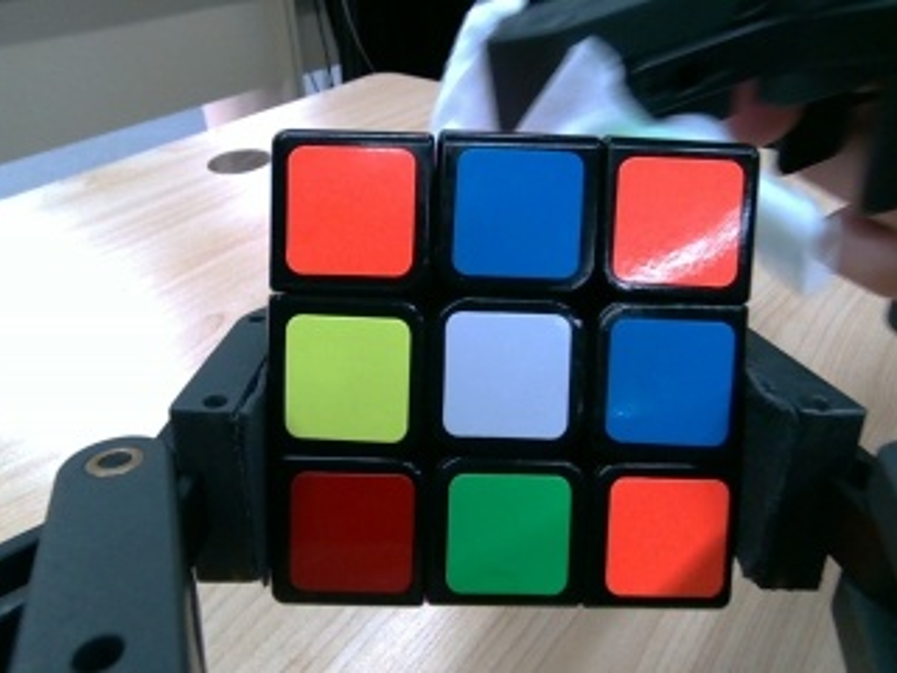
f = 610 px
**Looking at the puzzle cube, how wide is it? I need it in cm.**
6

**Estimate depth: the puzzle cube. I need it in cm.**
8

